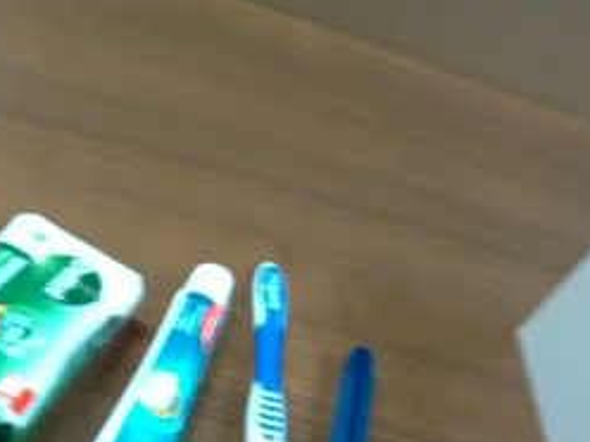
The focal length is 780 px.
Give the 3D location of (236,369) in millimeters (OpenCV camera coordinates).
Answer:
(-24, 61, 314)

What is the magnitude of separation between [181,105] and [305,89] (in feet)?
0.35

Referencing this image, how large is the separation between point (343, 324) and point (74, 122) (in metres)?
0.17

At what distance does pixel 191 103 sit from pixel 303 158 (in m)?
0.07

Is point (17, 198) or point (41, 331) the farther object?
point (17, 198)

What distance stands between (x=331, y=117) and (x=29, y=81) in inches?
7.65

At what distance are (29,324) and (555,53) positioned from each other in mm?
513

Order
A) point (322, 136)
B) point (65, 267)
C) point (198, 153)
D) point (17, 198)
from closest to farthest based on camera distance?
point (65, 267)
point (17, 198)
point (198, 153)
point (322, 136)

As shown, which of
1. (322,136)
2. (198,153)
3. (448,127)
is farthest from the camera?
(448,127)

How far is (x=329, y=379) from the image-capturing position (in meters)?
0.33

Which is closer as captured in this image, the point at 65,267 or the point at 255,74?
the point at 65,267

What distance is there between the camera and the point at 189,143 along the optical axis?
422 mm

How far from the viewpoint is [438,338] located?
38.3 centimetres

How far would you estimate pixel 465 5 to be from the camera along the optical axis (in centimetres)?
61.5

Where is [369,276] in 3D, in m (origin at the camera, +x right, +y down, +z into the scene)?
(0.036, 0.028, 0.398)

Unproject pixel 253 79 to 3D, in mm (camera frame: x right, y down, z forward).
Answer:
(-29, -91, 508)

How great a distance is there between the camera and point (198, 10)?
1.817ft

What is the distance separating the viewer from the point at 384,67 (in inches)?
23.60

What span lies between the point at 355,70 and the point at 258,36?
0.245 ft

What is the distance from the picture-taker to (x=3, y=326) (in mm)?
244

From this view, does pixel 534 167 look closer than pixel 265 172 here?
No

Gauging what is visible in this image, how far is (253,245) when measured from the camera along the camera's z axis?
14.90 inches

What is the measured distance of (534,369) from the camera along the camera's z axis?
15.28 inches
